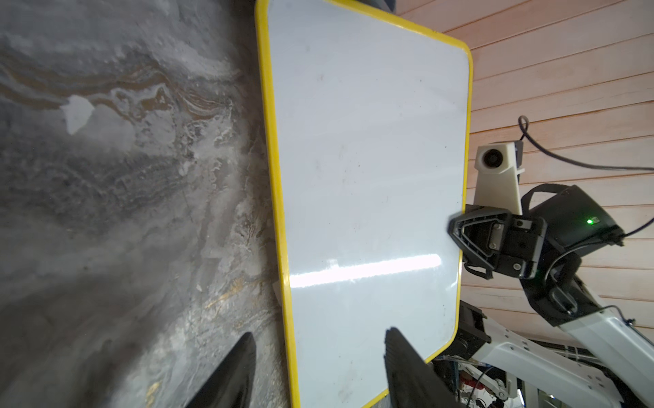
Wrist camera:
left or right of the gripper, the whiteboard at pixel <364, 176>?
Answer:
right
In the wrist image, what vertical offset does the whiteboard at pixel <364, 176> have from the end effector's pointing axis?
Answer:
up by 0.037 m
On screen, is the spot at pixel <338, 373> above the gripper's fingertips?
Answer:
no
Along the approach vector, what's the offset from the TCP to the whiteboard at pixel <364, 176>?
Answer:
0.083 m
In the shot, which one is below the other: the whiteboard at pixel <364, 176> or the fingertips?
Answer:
the fingertips
